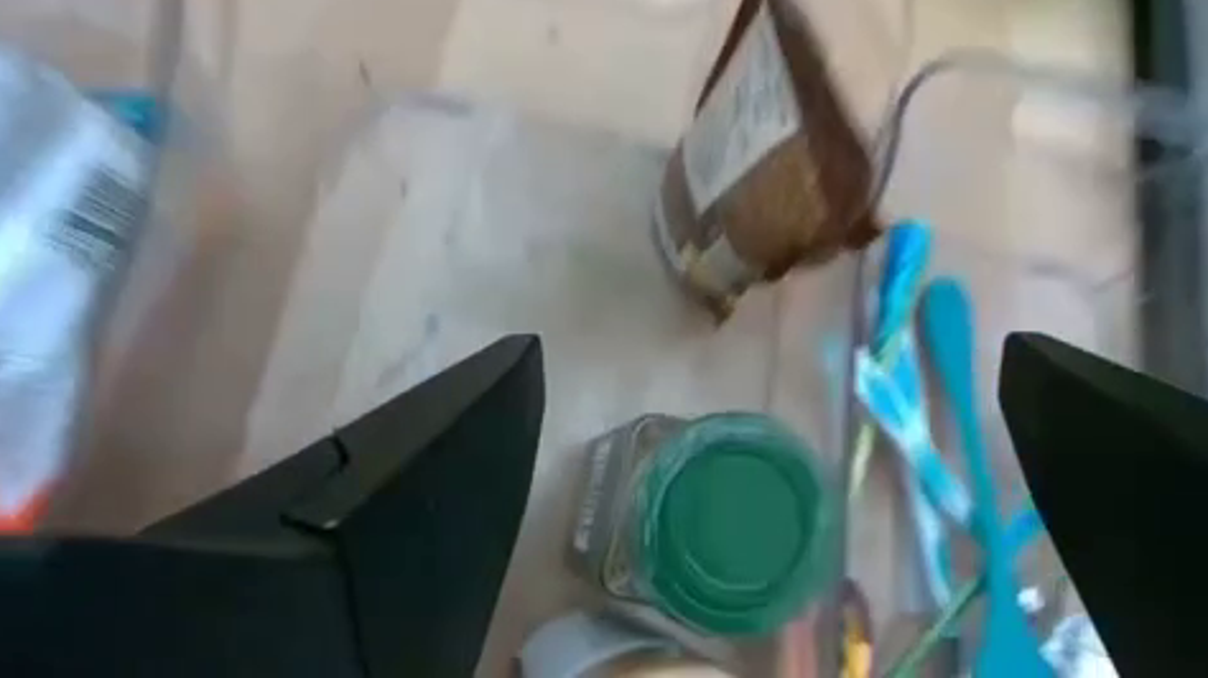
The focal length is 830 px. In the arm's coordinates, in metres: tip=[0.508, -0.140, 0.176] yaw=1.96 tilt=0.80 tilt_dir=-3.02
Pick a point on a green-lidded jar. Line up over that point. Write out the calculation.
Green-lidded jar: at (704, 539)
Spot straight below the gripper: (660, 436)
Gap right in the image ≈ 0.007 m
Gap up in the image ≈ -0.019 m
Image right, in the arm's axes = (cos(yaw), sin(yaw)) = (cos(1.96), sin(1.96)) = (-0.379, 0.925)
Image up, in the arm's axes = (-sin(yaw), cos(yaw)) = (-0.925, -0.379)
Move = gap right × image right + gap up × image up = 0.007 × (-0.379, 0.925) + (-0.019) × (-0.925, -0.379) = (0.015, 0.014) m
Goal = tip + move = (0.508, -0.140) + (0.015, 0.014) = (0.523, -0.126) m
Length of the move = √(0.015² + 0.014²) = 0.021 m
Lined up to begin with (within 0.02 m)? 0.021 ≥ 0.02, so no
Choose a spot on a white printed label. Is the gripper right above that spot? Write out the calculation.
White printed label: at (745, 126)
Spot straight below the gripper: (660, 436)
Gap right in the image ≈ 0.020 m
Gap up in the image ≈ 0.076 m
Image right, in the arm's axes = (cos(yaw), sin(yaw)) = (cos(1.96), sin(1.96)) = (-0.379, 0.925)
Image up, in the arm's axes = (-sin(yaw), cos(yaw)) = (-0.925, -0.379)
Move = gap right × image right + gap up × image up = 0.020 × (-0.379, 0.925) + 0.076 × (-0.925, -0.379) = (-0.078, -0.010) m
Goal = tip + move = (0.508, -0.140) + (-0.078, -0.010) = (0.430, -0.150) m
Length of the move = √((-0.078)² + (-0.010)²) = 0.079 m
Lined up (within 0.02 m)? 0.079 ≥ 0.02, so no
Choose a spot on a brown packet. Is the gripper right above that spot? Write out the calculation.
Brown packet: at (763, 210)
Spot straight below the gripper: (660, 436)
Gap right in the image ≈ 0.025 m
Gap up in the image ≈ 0.056 m
Image right, in the arm's axes = (cos(yaw), sin(yaw)) = (cos(1.96), sin(1.96)) = (-0.379, 0.925)
Image up, in the arm's axes = (-sin(yaw), cos(yaw)) = (-0.925, -0.379)
Move = gap right × image right + gap up × image up = 0.025 × (-0.379, 0.925) + 0.056 × (-0.925, -0.379) = (-0.061, 0.002) m
Goal = tip + move = (0.508, -0.140) + (-0.061, 0.002) = (0.447, -0.138) m
Length of the move = √((-0.061)² + 0.002²) = 0.061 m
Lined up (within 0.02 m)? 0.061 ≥ 0.02, so no
